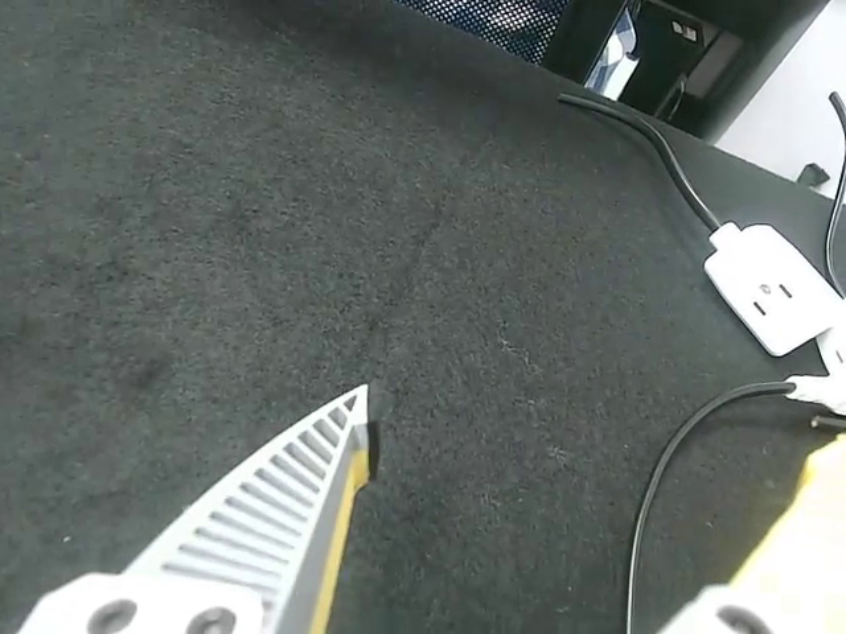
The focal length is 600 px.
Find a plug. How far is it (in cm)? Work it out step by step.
Position in the image: (785, 303)
Endpoints: (723, 226), (815, 338)
Size in the image = √((815 - 723)² + (338 - 226)²) = 145 px
Actual size ≈ 5.8 cm
Distance = focal length · actual size / size in the image = 600 · 5.8 / 145 = 24.0 cm
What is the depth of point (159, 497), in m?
0.153
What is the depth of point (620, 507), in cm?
18.8
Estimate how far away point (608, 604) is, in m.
0.169
